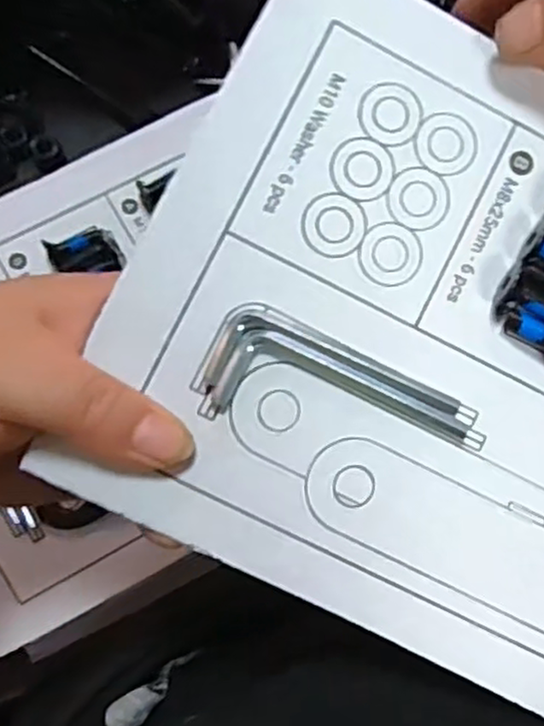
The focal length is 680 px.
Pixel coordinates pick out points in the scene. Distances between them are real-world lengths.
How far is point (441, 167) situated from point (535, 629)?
6.02 inches

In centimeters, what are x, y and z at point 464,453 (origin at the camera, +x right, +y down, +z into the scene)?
(6.2, 2.9, 20.9)

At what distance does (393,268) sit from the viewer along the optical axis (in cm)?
22.5

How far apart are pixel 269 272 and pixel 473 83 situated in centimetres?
9.2

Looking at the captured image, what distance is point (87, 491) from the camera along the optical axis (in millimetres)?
223

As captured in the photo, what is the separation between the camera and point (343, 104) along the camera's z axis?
0.776 ft

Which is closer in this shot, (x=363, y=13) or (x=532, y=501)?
(x=532, y=501)

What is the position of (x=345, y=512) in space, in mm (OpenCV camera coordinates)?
(24, 48, 210)

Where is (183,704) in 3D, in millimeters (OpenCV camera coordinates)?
(-41, 162, 315)

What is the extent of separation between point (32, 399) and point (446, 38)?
0.564 ft

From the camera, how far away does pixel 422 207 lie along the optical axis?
0.745 feet

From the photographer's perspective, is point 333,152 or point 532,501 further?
point 333,152

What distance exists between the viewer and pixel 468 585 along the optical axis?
0.662ft

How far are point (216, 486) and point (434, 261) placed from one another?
0.328ft

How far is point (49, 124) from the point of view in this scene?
444 millimetres

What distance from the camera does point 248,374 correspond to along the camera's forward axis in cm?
22.3

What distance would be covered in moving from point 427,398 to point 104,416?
3.77 inches

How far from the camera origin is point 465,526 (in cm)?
20.6

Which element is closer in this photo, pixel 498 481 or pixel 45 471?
pixel 498 481

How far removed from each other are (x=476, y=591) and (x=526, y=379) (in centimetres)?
7.1

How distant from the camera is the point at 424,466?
21.0 centimetres
